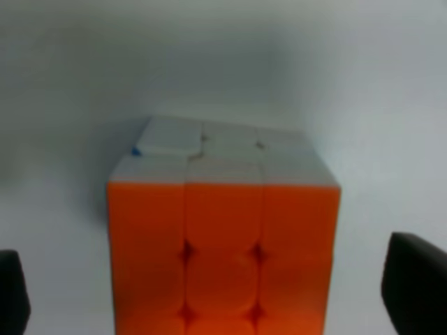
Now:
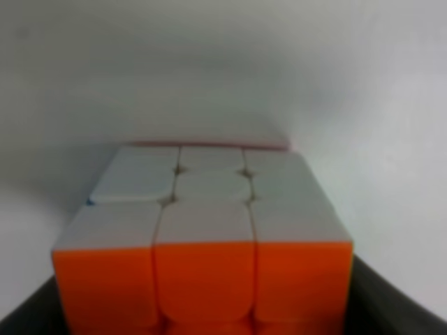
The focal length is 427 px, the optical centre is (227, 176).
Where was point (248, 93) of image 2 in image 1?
[236, 92]
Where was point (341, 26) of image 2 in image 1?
[315, 35]
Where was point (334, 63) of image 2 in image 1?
[310, 66]
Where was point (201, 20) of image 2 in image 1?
[195, 28]
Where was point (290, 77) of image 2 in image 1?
[273, 79]
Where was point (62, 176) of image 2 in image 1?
[70, 165]
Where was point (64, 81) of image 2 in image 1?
[75, 80]
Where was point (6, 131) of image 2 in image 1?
[22, 124]
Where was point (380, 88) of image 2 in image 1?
[351, 89]
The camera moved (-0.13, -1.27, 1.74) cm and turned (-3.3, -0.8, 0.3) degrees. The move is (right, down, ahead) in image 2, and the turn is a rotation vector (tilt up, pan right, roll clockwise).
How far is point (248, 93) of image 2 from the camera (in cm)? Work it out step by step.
Same point in image 1: (236, 92)
Lens distortion: small
With the camera's turn undone = (236, 92) rotated by (3.3, 0.8, -0.3) degrees = (242, 66)
Disparity in y = 66 - 93 = -27 px
Pixels from centre = 66 - 176 = -110 px
Depth = (focal length × move down - pixels from centre × move ahead) / disparity = (427 × (-1.27) - (-110) × 1.74) / (-27) = (-542.29 - (-191.4)) / (-27) = -350.89 / (-27) = 13.0 cm
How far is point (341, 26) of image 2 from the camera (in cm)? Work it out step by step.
Same point in image 1: (315, 35)
Lens distortion: small
With the camera's turn undone = (315, 35) rotated by (3.3, 0.8, -0.3) degrees = (322, 6)
Disparity in y = 6 - 26 = -20 px
Pixels from centre = 6 - 176 = -170 px
Depth = (focal length × move down - pixels from centre × move ahead) / disparity = (427 × (-1.27) - (-170) × 1.74) / (-20) = (-542.29 - (-295.8)) / (-20) = -246.49 / (-20) = 12.3 cm
